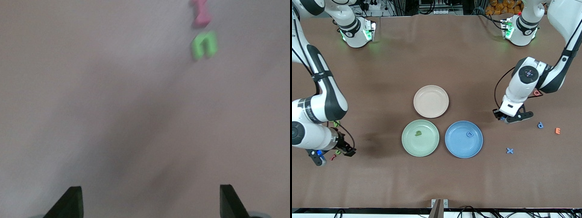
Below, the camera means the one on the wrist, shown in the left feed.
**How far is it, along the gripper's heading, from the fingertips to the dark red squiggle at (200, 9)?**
100 mm

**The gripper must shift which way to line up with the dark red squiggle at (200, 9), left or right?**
right

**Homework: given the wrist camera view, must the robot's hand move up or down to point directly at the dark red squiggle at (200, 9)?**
up

